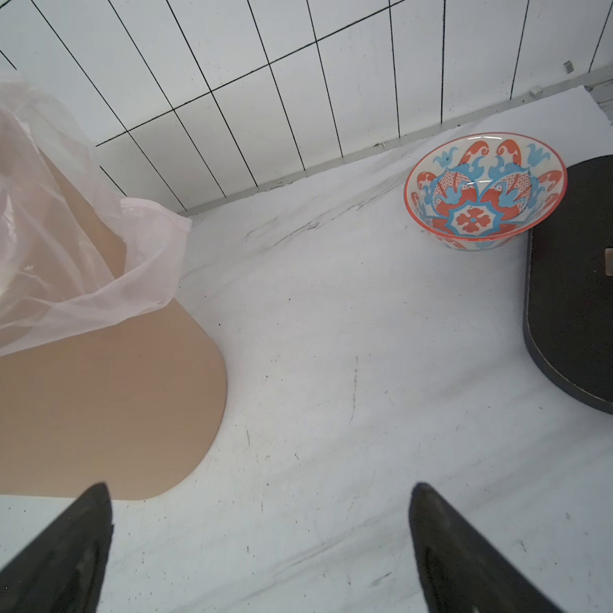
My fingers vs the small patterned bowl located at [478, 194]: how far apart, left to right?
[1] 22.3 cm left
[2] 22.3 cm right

2

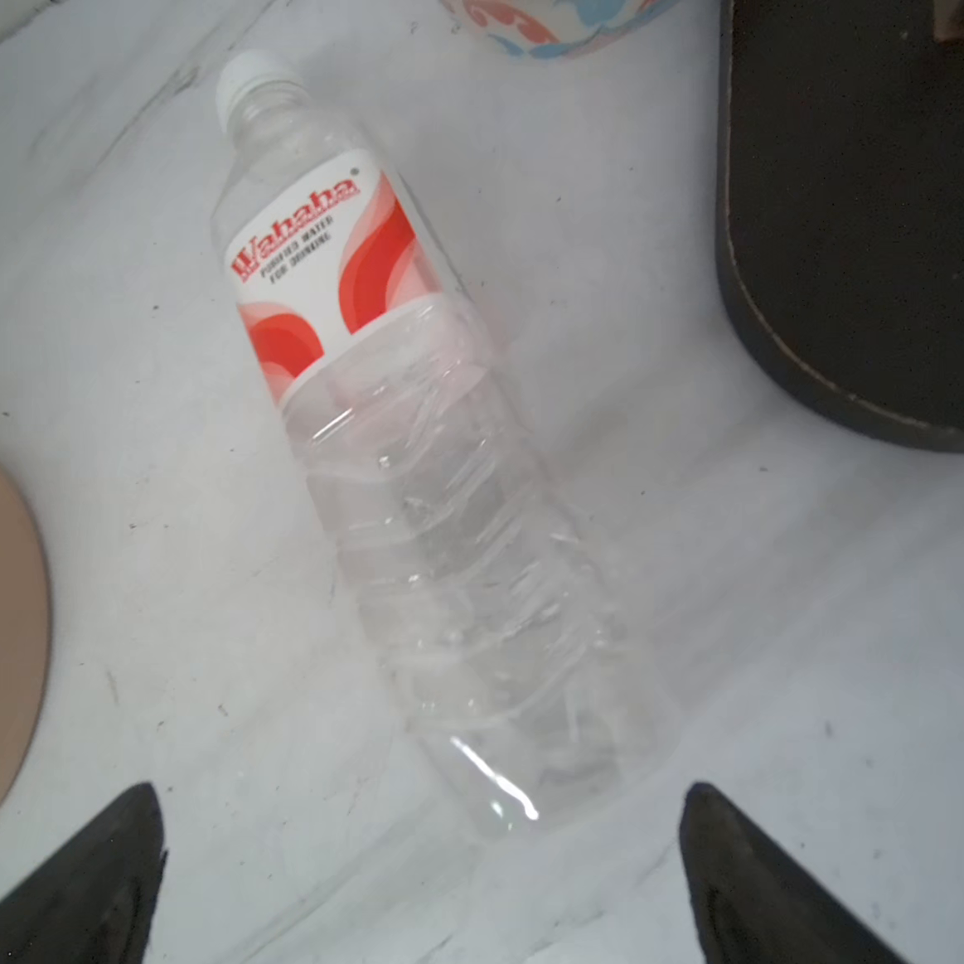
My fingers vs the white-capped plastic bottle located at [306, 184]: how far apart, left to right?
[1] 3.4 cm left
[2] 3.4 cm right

1

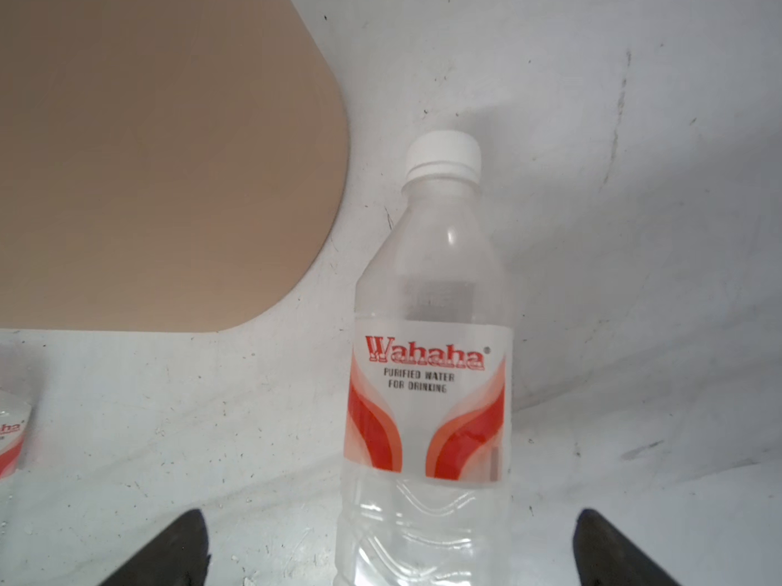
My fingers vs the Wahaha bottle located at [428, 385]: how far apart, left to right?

1.1 cm right

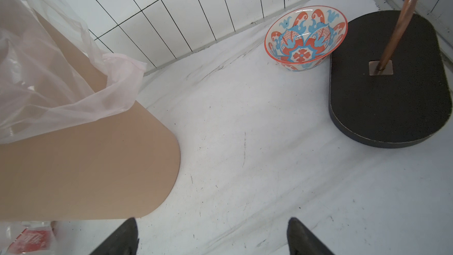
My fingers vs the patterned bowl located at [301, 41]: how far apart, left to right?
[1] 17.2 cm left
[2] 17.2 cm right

2

